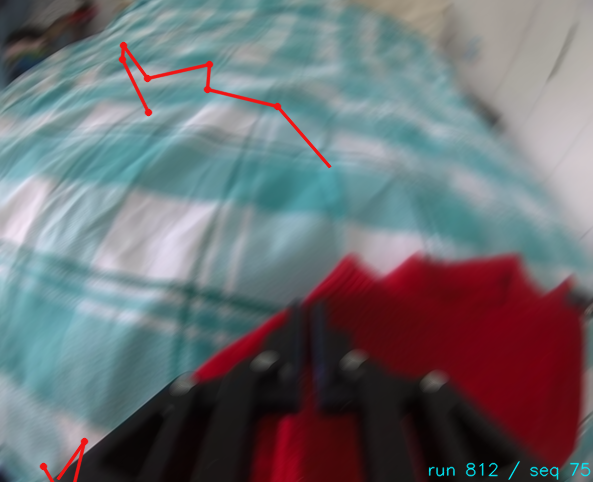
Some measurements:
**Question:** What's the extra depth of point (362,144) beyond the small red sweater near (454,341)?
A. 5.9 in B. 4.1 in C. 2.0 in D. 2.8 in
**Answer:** A.

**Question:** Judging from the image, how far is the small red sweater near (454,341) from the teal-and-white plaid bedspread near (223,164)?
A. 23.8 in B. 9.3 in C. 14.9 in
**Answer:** B.

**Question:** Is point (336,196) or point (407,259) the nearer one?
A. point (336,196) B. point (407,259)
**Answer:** B.

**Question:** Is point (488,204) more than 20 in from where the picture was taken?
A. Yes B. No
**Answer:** B.

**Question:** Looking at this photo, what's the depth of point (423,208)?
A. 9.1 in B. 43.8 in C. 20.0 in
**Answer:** A.

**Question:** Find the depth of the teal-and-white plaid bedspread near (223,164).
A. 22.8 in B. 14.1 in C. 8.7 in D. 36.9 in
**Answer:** C.

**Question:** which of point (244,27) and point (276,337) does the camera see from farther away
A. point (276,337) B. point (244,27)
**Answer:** B.

